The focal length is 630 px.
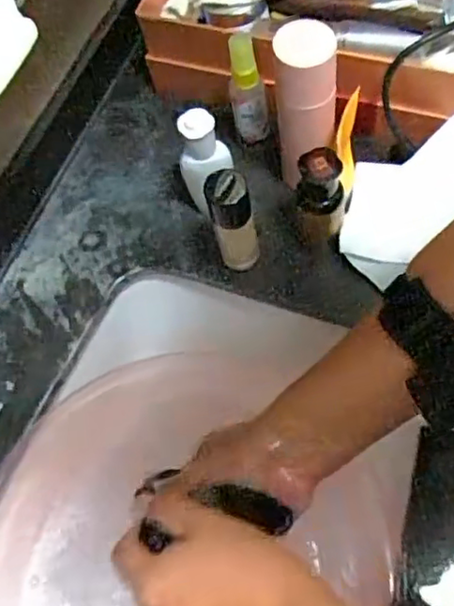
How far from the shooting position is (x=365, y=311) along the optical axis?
551 mm

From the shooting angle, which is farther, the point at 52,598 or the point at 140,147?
the point at 140,147

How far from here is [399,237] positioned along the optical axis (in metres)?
0.573

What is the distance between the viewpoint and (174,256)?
577 mm

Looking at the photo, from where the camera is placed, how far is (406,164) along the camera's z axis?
55.2cm

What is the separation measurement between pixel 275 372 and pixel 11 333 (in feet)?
0.771

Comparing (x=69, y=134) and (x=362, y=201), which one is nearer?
(x=362, y=201)

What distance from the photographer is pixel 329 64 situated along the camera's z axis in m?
0.437

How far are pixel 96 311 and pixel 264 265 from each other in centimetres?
15.6

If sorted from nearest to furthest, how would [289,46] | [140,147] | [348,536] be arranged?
[289,46]
[348,536]
[140,147]

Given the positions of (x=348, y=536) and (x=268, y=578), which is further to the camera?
(x=348, y=536)

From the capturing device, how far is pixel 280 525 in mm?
433

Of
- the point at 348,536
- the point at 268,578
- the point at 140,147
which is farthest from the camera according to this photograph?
the point at 140,147

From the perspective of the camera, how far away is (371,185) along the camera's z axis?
564 mm

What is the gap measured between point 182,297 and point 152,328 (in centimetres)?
3.8

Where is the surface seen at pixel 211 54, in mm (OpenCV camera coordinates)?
(-15, -236, 578)

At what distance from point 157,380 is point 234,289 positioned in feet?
0.348

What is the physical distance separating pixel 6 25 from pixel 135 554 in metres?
0.311

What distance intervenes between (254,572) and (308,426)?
0.090 meters

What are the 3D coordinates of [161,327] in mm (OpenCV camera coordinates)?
(-57, 20, 570)

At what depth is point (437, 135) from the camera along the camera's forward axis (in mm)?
538

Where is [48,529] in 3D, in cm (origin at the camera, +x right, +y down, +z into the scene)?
(-14.5, 18.3, 55.3)

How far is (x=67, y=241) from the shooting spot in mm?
600
